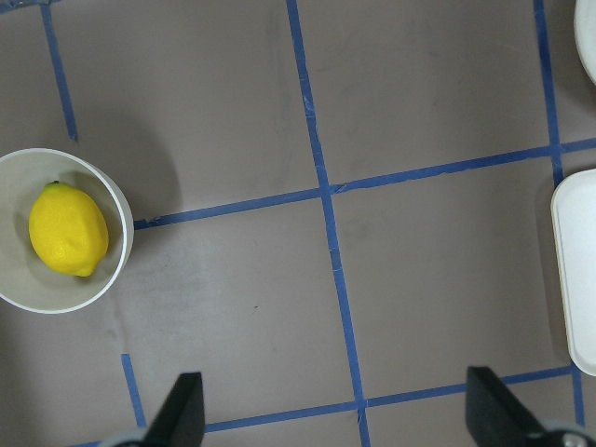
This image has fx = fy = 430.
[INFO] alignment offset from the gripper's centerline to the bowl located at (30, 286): 273 millimetres to the left / 31 millimetres down
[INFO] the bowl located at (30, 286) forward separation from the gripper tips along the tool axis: 253 millimetres
